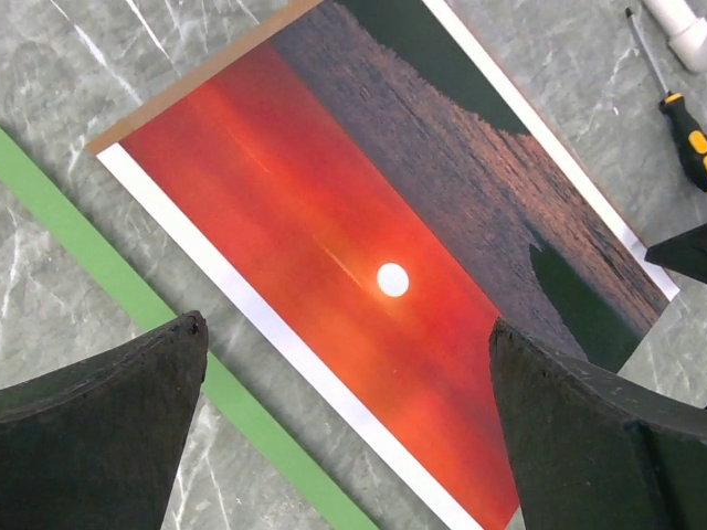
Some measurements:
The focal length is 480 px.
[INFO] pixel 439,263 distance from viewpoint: 14.7 inches.
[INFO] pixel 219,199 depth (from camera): 13.2 inches.
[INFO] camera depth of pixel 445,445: 14.0 inches.
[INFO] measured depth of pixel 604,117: 17.5 inches.
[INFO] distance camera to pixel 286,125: 14.0 inches.
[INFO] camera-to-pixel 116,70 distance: 13.1 inches.
